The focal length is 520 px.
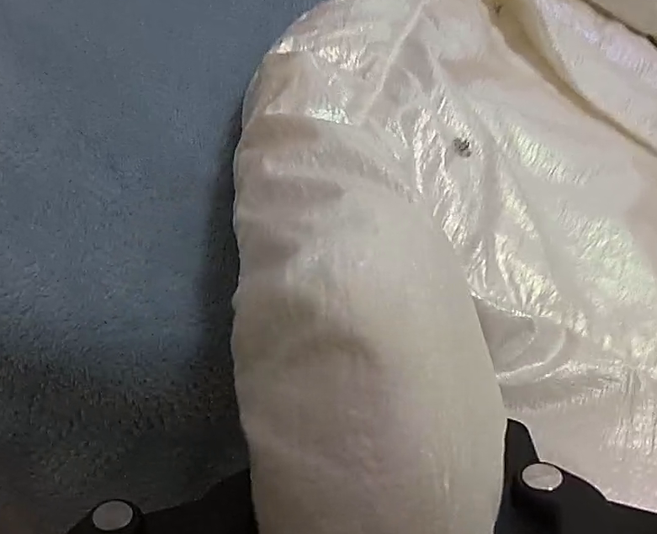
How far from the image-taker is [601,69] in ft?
0.699

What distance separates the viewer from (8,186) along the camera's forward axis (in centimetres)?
12.3

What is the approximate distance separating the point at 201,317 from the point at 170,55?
3.57 inches

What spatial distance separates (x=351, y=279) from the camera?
0.078 meters

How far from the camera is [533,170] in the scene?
16.3 cm

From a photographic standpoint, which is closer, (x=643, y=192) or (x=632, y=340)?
(x=632, y=340)

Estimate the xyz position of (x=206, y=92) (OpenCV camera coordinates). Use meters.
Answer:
(-0.041, -0.056, 0.161)

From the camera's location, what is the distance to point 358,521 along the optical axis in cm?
6.2

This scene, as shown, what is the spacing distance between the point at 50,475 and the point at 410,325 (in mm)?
94

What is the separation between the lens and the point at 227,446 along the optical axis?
0.123 metres

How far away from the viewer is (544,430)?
12.7cm

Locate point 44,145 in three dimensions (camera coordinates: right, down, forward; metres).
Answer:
(-0.083, -0.034, 0.132)

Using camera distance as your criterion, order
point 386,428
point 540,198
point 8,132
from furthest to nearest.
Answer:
1. point 540,198
2. point 8,132
3. point 386,428

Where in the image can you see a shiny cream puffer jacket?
(568, 200)

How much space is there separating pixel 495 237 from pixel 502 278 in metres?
0.013

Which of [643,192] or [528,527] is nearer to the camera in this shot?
[528,527]

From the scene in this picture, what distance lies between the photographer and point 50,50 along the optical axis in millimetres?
143

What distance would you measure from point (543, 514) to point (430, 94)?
12.7 centimetres
